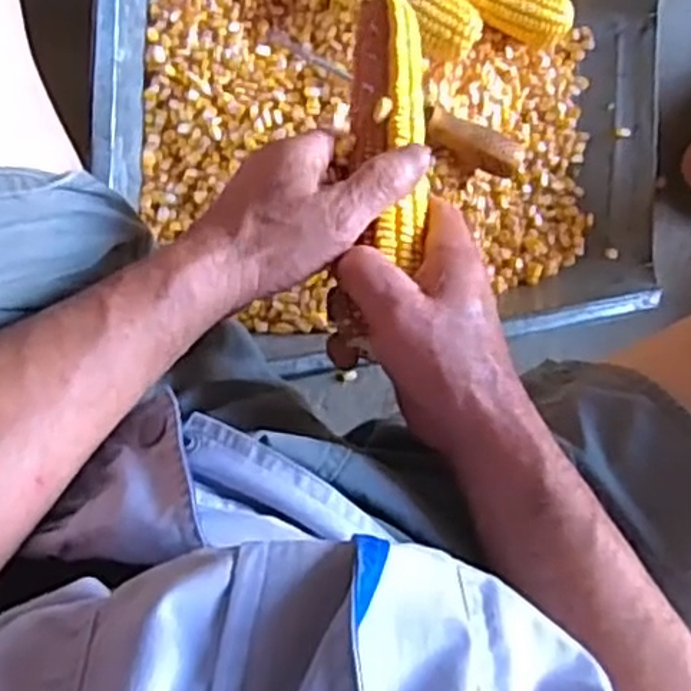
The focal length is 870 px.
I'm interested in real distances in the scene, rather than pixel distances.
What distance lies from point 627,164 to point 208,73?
1.214 ft

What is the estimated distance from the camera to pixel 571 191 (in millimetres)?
761

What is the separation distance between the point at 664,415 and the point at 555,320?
0.857 ft

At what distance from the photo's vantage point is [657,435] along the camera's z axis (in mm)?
436

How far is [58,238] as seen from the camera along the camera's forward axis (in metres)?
0.398

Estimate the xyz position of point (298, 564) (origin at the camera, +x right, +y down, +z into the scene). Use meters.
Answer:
(-0.014, 0.062, 0.261)

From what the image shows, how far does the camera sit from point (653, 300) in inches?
28.47

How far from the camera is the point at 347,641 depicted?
231 millimetres

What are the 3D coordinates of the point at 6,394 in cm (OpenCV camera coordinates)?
(-13.3, 1.8, 33.7)

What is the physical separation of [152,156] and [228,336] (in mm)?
222

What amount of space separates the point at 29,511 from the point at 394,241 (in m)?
0.209

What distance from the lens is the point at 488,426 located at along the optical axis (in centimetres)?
39.4

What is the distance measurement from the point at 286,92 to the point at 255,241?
0.978ft

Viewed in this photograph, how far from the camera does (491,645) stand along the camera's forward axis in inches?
11.62

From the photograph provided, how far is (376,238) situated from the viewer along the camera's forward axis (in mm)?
431

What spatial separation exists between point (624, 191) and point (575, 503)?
1.457ft

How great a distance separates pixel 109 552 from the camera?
343 millimetres

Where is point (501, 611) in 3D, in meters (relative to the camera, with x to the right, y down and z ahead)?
(0.052, 0.088, 0.309)
